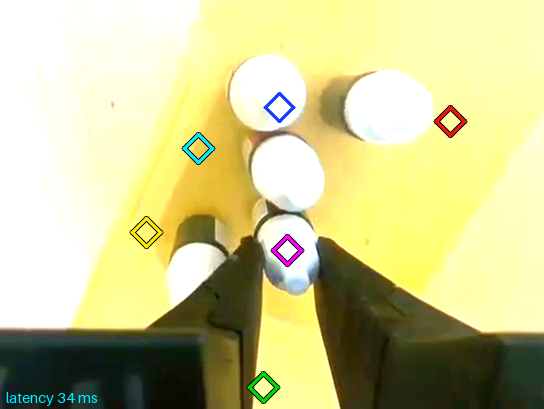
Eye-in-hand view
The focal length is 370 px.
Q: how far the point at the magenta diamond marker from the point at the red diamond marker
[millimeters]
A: 79mm.
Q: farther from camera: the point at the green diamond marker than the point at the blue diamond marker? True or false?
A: True.
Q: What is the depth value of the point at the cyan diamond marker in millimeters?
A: 119mm.
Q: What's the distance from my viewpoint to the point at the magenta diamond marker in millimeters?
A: 96mm.
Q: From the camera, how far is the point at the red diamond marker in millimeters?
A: 130mm.
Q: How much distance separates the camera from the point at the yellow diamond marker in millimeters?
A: 125mm.
